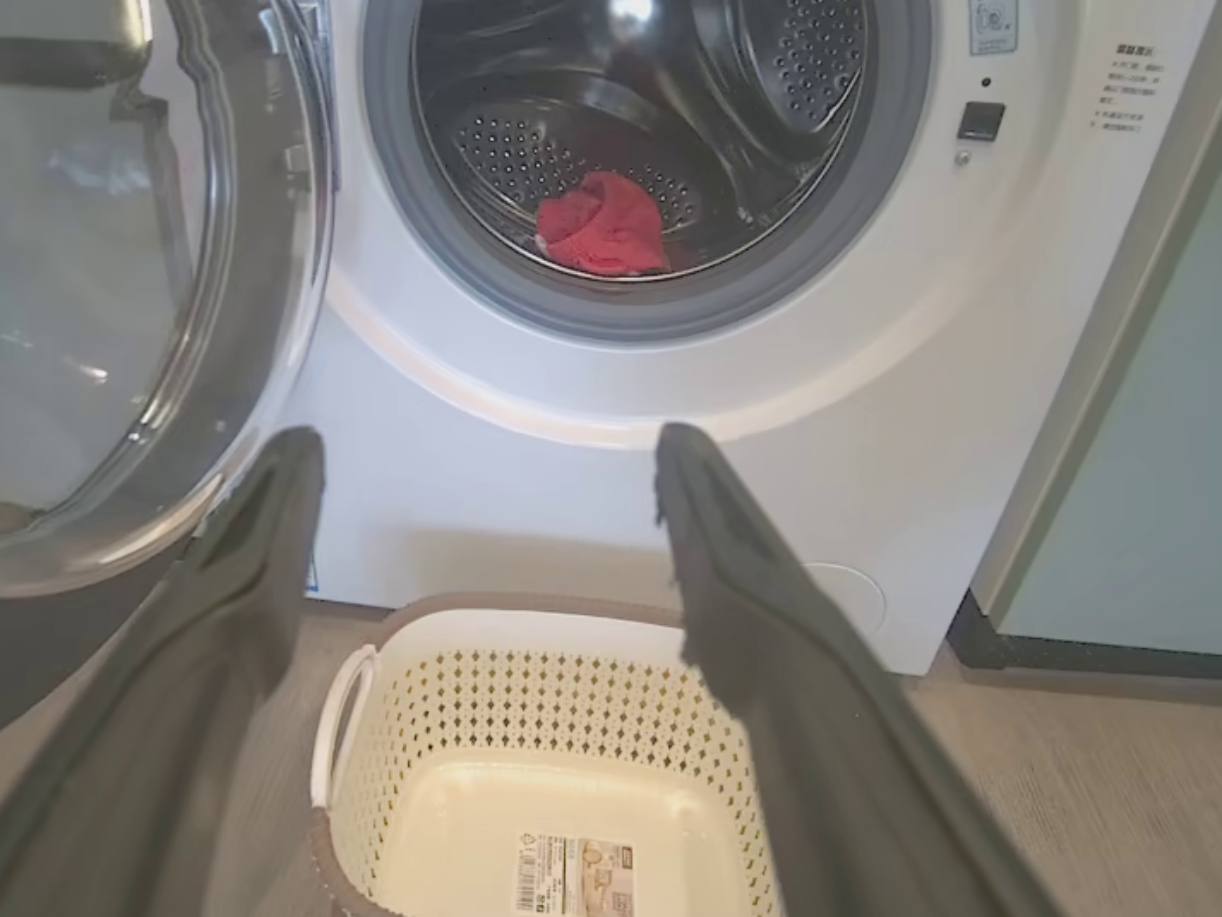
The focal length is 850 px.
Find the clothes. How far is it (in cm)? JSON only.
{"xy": [602, 227], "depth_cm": 55.8}
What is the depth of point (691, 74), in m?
0.498
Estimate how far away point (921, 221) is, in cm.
51.4
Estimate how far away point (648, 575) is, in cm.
67.5
